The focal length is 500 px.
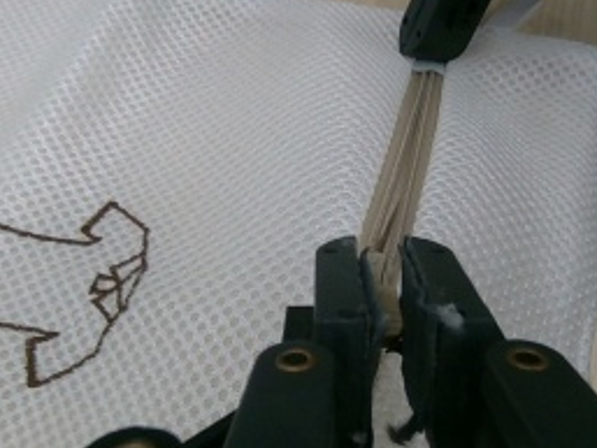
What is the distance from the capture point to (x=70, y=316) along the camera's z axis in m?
0.161

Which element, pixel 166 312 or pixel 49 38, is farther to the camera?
pixel 49 38

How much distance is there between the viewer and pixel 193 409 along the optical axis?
14.4 cm

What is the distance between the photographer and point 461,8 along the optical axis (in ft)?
0.599

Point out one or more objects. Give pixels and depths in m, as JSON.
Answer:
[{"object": "beige strip", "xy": [403, 149], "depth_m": 0.180}]

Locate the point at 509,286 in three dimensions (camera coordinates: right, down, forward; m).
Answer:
(0.067, 0.020, 0.153)

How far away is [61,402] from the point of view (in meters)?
0.149

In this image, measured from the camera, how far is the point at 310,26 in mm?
219

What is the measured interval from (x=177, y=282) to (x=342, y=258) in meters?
0.084

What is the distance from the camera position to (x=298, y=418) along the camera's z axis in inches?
2.34

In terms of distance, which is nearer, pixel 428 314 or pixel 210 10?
pixel 428 314

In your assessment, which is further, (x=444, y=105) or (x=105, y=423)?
(x=444, y=105)

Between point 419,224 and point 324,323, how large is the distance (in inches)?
3.75

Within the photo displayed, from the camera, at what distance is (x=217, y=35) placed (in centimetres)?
22.0

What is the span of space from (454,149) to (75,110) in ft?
0.469

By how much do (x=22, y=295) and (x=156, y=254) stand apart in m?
0.043

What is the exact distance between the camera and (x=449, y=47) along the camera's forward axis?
195mm

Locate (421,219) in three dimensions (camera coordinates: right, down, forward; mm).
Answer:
(41, -1, 164)
